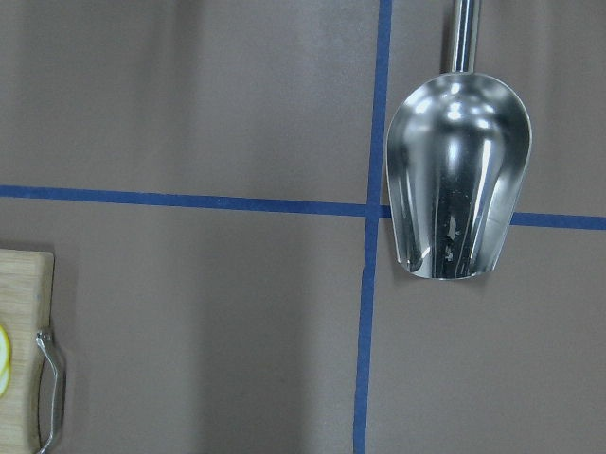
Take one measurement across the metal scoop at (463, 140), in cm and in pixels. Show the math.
True size ≈ 9.5 cm
Endpoints: (388, 130), (529, 150)
Apparent size = √((529 − 388)² + (150 − 130)²) = 142 px
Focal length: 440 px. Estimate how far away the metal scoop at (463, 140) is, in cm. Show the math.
Depth = focal length × true size / apparent size = 440 × 9.5 / 142 = 29.4 cm
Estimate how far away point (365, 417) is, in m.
0.339
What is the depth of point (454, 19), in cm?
30.1
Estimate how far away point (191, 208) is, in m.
0.356
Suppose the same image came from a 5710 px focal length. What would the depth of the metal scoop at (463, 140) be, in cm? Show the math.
Depth = focal length × true size / apparent size = 5710 × 9.5 / 142 = 382.0 cm
